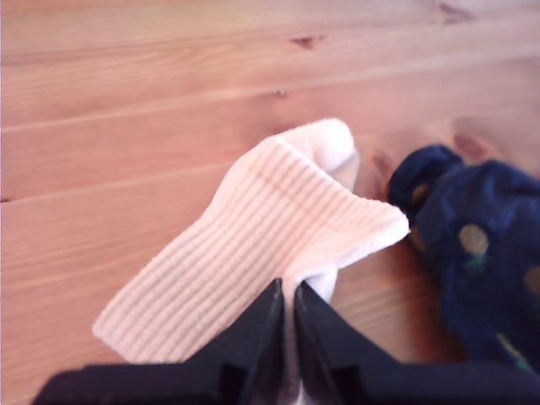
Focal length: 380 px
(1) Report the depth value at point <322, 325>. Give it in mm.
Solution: 95
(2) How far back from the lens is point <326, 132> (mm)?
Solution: 201
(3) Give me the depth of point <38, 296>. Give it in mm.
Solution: 168
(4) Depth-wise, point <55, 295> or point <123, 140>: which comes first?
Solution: point <55, 295>
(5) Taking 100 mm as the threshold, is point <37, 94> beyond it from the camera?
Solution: yes
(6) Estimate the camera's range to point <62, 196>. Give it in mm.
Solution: 192
